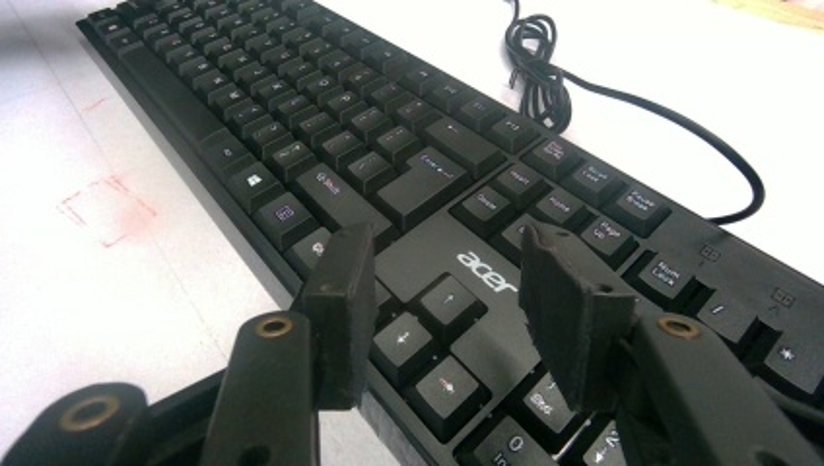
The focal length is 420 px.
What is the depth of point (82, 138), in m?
0.22
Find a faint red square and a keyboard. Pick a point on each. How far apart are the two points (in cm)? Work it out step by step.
Faint red square: pixel (102, 208), depth ≈ 18.9 cm
Keyboard: pixel (331, 136), depth ≈ 18.5 cm
Gap across the image ≈ 10.9 cm
Depth gap = 18.9 - 18.5 = 0.4 cm
Straight-line distance = √(gap across the image² + depth gap²) = √(10.9² + 0.4²) = 10.9 cm
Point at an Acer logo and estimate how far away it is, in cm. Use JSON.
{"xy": [492, 278], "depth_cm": 14.1}
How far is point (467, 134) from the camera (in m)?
0.18
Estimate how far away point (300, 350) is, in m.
0.06
